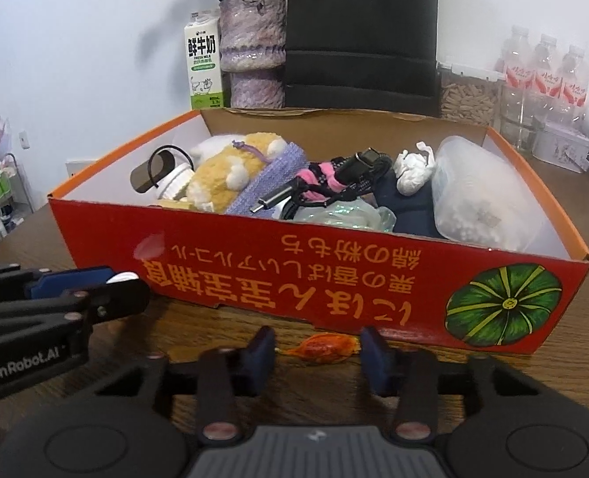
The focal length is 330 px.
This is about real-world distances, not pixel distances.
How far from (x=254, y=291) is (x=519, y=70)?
0.570 meters

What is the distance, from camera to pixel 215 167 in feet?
0.792

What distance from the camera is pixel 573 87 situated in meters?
0.381

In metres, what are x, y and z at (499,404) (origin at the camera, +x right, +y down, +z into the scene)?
(0.045, 0.036, 0.055)

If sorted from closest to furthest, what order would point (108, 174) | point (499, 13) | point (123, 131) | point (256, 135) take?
1. point (108, 174)
2. point (256, 135)
3. point (499, 13)
4. point (123, 131)

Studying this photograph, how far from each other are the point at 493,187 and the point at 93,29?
107.8 centimetres

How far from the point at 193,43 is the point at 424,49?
433mm

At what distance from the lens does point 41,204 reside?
1.278 meters

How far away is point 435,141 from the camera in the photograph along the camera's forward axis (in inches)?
11.90

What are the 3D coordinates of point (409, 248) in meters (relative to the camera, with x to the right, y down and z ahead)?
(0.046, 0.004, 0.125)

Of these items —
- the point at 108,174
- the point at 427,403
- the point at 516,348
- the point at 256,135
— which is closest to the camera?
the point at 427,403

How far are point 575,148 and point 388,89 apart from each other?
33.2cm

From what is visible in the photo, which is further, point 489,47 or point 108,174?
point 489,47

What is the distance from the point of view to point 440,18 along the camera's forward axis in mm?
459

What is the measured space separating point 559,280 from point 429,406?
4.07 inches

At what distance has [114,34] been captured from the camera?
69.0cm

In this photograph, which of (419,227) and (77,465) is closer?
(77,465)

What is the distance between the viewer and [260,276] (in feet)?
0.521

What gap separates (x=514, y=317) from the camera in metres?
0.130

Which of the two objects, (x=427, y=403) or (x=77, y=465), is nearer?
(x=77, y=465)

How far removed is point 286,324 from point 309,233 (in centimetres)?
6.8

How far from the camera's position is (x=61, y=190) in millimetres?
191

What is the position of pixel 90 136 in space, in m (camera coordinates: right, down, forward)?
(-0.698, -0.356, 0.924)
